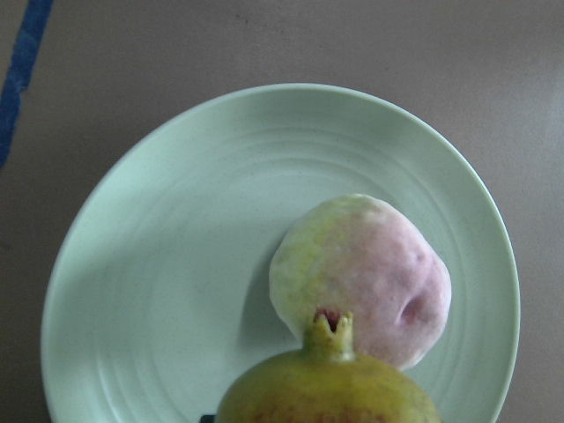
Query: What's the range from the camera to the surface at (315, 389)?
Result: 11.7 centimetres
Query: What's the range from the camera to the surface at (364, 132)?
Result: 20.7 centimetres
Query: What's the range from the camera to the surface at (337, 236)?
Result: 15.6 centimetres
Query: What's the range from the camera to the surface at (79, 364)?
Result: 17.6 centimetres
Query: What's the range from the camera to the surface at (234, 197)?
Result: 19.9 centimetres
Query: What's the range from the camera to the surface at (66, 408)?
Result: 17.2 centimetres
